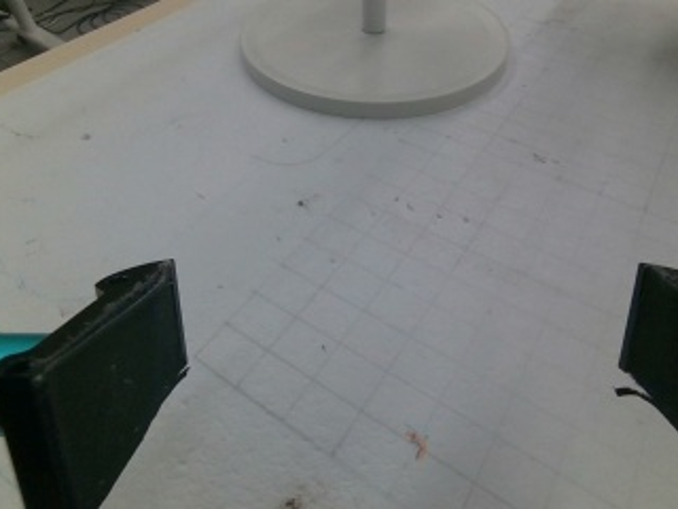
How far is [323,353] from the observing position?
19.4cm

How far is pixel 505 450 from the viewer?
16.6cm

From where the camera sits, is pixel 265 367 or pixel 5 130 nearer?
pixel 265 367

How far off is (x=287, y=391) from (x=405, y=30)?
0.310 meters

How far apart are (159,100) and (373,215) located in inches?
7.24

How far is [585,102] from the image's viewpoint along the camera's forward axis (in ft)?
1.041

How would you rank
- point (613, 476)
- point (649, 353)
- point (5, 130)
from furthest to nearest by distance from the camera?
point (5, 130) > point (613, 476) > point (649, 353)

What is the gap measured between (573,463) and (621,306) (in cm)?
8.1

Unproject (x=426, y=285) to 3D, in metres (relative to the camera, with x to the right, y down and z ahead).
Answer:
(0.042, 0.014, 0.216)

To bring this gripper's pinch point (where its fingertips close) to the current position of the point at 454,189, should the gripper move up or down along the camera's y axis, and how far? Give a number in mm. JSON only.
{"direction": "up", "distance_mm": 44}

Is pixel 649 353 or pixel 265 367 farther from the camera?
pixel 265 367

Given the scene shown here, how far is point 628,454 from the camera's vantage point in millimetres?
163

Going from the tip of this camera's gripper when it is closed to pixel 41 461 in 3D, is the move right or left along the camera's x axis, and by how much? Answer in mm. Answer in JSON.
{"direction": "left", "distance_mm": 51}

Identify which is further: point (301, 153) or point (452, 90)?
point (452, 90)

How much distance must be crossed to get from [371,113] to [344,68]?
50 millimetres

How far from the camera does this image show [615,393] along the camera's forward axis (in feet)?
0.585

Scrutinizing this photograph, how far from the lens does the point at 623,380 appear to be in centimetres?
18.2

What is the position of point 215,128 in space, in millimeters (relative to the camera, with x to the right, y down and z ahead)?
(-80, -82, 302)

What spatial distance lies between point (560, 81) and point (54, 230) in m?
0.348

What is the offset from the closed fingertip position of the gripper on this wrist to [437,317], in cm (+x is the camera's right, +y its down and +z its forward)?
(3.0, 2.0, 9.1)

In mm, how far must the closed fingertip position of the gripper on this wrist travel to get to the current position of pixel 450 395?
88

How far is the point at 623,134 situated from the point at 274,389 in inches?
10.73

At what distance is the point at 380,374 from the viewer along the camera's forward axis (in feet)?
0.612

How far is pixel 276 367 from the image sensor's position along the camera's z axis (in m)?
0.189

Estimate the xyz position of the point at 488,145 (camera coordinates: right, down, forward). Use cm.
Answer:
(9.4, -6.9, 28.7)

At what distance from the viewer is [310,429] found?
0.566 ft

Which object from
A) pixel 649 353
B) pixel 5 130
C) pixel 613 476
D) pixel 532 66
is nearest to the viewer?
pixel 649 353
